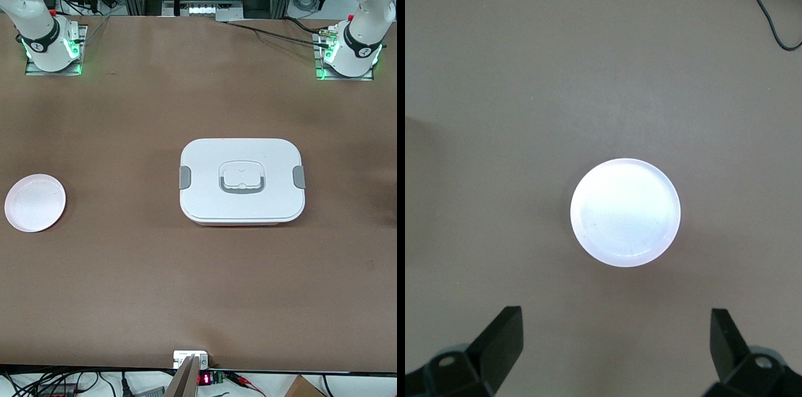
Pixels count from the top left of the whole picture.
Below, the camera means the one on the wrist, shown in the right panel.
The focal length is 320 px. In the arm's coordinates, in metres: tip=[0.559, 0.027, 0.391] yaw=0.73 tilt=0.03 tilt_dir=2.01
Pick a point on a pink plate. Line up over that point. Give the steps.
Pink plate: pixel (624, 213)
Where the gripper would land: (631, 214)
Offset right in the image ~ -0.011 m
Offset up in the image ~ 0.002 m
Image right, in the arm's axes = (cos(yaw), sin(yaw)) = (cos(0.73), sin(0.73)) = (0.745, 0.667)
Image up, in the arm's axes = (-sin(yaw), cos(yaw)) = (-0.667, 0.745)
Move = offset right * image right + offset up * image up = -0.011 * (0.745, 0.667) + 0.002 * (-0.667, 0.745) = (-0.010, -0.006) m
Goal = tip + move = (0.559, 0.027) + (-0.010, -0.006) = (0.549, 0.021) m
Distance to move = sqrt((-0.010)**2 + (-0.006)**2) = 0.012 m
Already lined up (within 0.02 m)? 0.012 < 0.02, so yes
